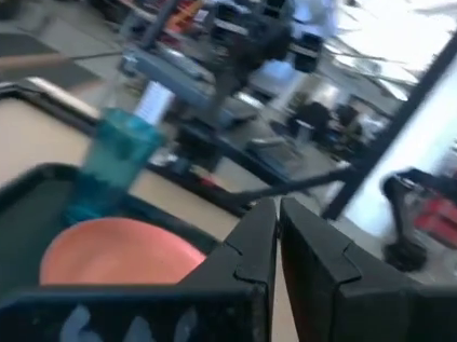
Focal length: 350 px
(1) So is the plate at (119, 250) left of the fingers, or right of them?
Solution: left
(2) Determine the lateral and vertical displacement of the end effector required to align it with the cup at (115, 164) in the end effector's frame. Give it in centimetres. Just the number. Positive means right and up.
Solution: -19.0, -12.3
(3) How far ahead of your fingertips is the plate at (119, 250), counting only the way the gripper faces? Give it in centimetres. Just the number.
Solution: 28.3
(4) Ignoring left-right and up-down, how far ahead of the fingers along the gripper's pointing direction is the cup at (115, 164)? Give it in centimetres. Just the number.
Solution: 34.4
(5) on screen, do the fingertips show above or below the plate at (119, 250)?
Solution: above
